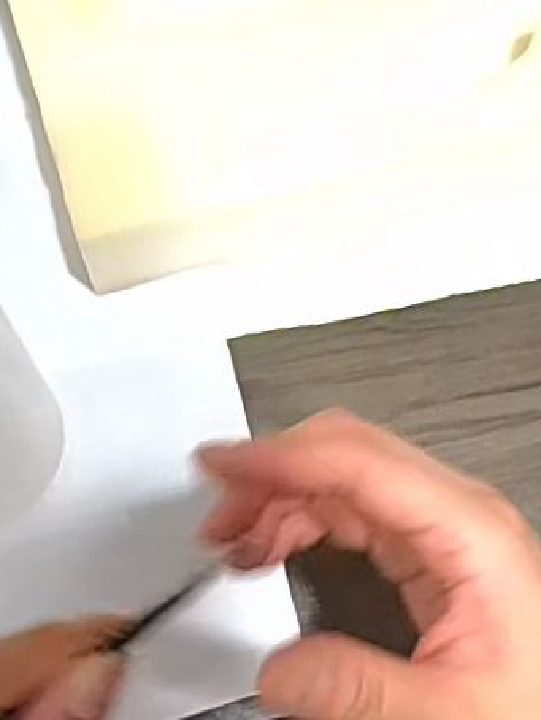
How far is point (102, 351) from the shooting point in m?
0.440

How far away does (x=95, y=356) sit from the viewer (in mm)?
438

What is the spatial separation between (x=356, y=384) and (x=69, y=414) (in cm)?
13.2

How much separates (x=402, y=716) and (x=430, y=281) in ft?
0.856

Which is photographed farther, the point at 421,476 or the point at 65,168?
the point at 65,168

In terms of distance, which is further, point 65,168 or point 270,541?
point 65,168

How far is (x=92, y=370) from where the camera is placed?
0.434 metres

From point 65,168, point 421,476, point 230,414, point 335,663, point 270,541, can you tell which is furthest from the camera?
point 65,168

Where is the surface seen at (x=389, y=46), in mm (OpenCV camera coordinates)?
(66, -175, 506)

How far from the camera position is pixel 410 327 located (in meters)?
0.442

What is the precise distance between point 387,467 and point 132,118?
0.298m

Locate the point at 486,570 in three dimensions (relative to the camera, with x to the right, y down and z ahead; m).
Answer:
(0.059, 0.057, 0.247)

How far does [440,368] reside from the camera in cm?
43.1

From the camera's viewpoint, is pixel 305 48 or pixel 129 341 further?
pixel 305 48

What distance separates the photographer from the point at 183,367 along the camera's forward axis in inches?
17.09

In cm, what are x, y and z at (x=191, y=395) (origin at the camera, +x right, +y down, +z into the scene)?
(-3.6, 1.6, 42.7)

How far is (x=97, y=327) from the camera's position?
1.462ft

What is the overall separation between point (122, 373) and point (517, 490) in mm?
188

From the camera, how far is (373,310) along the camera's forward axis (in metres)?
0.447

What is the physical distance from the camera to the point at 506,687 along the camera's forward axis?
0.243 meters

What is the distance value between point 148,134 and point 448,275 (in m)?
0.173

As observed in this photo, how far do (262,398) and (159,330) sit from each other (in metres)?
0.061

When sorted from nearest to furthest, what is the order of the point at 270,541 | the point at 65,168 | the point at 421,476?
the point at 421,476 → the point at 270,541 → the point at 65,168
